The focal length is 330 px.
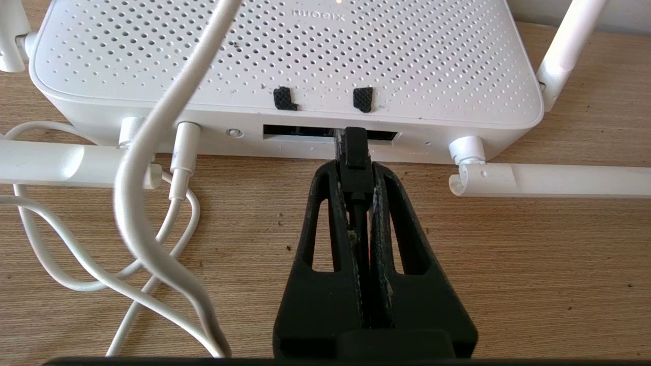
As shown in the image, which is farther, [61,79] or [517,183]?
[517,183]

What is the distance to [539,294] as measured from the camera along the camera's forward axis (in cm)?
14.1

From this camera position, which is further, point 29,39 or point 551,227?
point 551,227

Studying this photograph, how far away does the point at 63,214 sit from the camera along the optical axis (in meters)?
0.125

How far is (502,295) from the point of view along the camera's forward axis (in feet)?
0.456

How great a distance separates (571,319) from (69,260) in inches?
7.84

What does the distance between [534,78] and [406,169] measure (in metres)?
0.066

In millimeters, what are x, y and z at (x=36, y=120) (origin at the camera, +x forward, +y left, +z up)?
(138, 121, 28)

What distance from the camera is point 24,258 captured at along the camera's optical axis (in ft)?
0.386

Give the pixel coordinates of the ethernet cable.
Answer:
(354,150)

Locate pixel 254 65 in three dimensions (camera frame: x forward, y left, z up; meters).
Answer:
(0.120, 0.026, 0.044)

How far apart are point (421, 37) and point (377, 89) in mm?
34

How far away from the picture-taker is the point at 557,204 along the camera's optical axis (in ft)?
0.527

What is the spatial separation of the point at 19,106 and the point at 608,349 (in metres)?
0.265

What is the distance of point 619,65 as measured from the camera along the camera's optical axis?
0.657 feet

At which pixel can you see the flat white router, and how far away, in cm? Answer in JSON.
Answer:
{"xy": [285, 56], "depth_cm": 12.4}

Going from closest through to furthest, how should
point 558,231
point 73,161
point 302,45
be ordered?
point 73,161 → point 302,45 → point 558,231

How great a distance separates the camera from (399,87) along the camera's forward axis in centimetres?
12.6

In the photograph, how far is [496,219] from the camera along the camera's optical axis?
0.500ft
